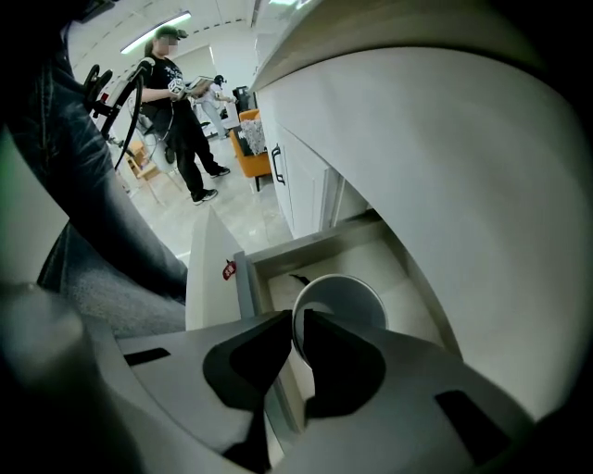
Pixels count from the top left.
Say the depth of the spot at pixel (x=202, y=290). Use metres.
I'd estimate 0.074 m.
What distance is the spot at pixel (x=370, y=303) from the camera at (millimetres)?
The depth is 114 mm.
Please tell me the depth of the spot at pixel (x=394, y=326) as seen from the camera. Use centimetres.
14.8 cm from the camera.
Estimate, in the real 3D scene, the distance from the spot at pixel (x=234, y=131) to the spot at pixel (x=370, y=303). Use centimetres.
About 114.1 cm, straight-line.
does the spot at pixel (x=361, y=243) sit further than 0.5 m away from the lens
Nope.
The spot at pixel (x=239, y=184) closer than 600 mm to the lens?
Nope.
